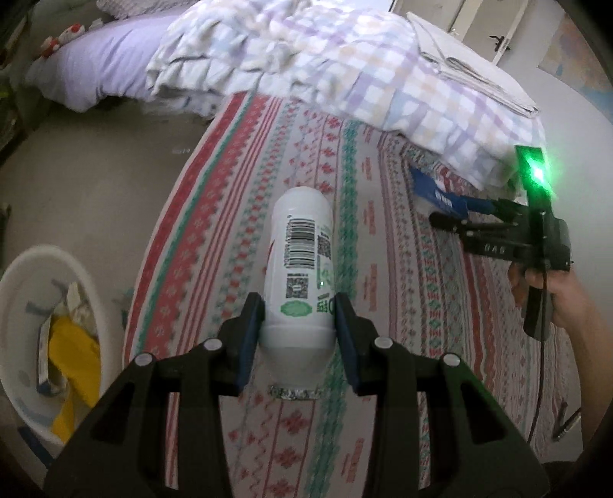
Compute the depth of the spot at pixel (358,122) in camera coordinates. Answer in cm. Round it. 26 cm
What's the as-the-crow-flies distance from the spot at pixel (168,61) to the spot at pixel (358,122) in cm? Round it. 30 cm
Find out if the spot at pixel (269,50) is farther than 10 cm from the camera
(Y/N) Y
Which of these two is further from the camera: the spot at pixel (168,61), the spot at pixel (276,323)? the spot at pixel (168,61)
The spot at pixel (459,271) — depth in cm? Round it. 21 cm
What's the camera depth reading for the spot at pixel (416,73) in cm? Round it. 21 cm
How far does the spot at pixel (338,415) lie from the point of view of this shot in cm? Round it. 12 cm
